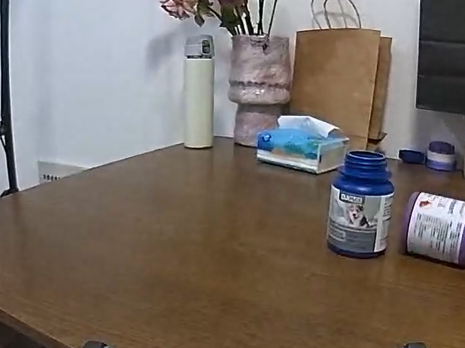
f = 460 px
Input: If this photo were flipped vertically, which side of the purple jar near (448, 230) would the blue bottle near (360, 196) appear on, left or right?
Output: left
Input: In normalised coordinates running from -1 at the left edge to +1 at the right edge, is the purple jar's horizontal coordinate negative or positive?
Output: positive
